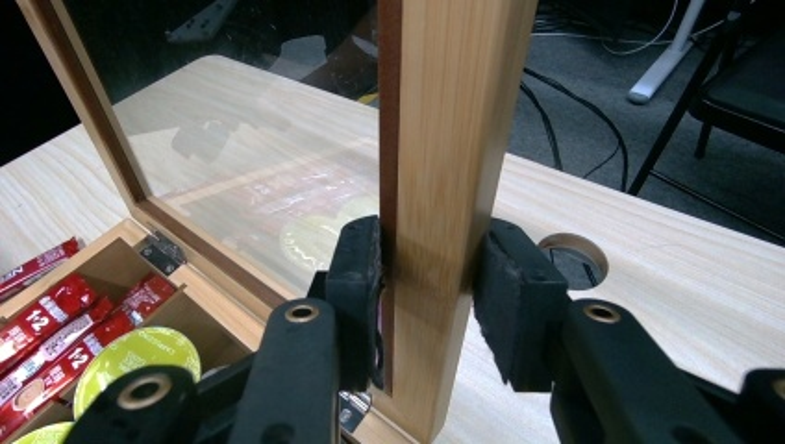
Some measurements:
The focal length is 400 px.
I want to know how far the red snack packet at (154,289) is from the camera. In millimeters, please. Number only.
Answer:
243
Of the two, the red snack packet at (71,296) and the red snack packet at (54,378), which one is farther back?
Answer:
red snack packet at (71,296)
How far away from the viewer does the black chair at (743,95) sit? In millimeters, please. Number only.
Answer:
735
